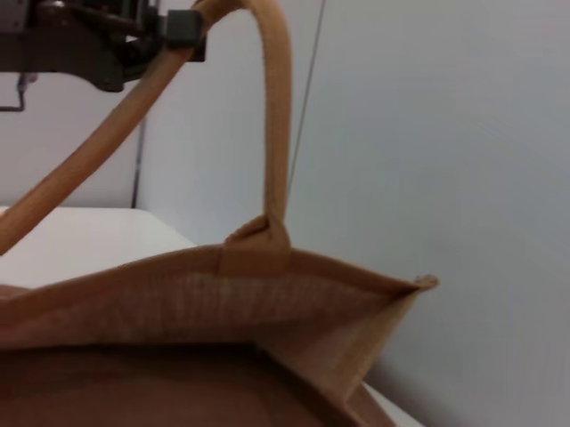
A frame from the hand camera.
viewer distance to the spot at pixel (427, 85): 452 mm
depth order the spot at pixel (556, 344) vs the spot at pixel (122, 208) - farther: the spot at pixel (122, 208)
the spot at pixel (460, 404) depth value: 421 mm
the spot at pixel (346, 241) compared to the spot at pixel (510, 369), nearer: the spot at pixel (510, 369)
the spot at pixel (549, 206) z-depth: 368 mm
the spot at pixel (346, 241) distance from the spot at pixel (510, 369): 190 mm
